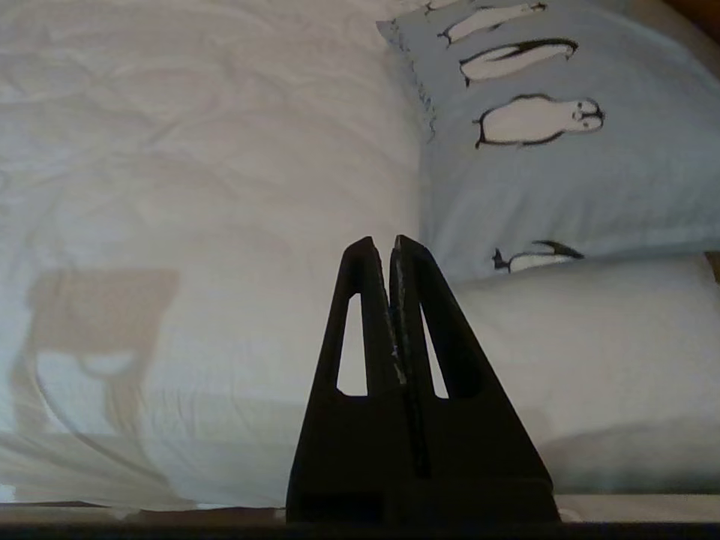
(1) What's the distance from my viewpoint to the penguin pillow at (x=622, y=158)?
Solution: 43.0 cm
(2) Which of the two, pixel (x=672, y=274) or pixel (x=5, y=437), is further from the camera?
Solution: pixel (x=672, y=274)
(3) Which one is closer up, pixel (x=662, y=157) or pixel (x=311, y=46)?
Solution: pixel (x=662, y=157)
(4) depth of pixel (x=184, y=385)
Solution: 42.2 cm
(5) Calculate the distance from pixel (x=607, y=377) to pixel (x=5, y=437).
Solution: 54.0 cm
(6) How far is pixel (x=607, y=377) from me, looking through this camera?
Solution: 42.7 cm
(7) camera to pixel (x=250, y=383) distance pls
Solution: 41.9 cm
(8) Pixel (x=184, y=385) is how far from the penguin pillow at (x=622, y=158)?
Solution: 43.4 cm
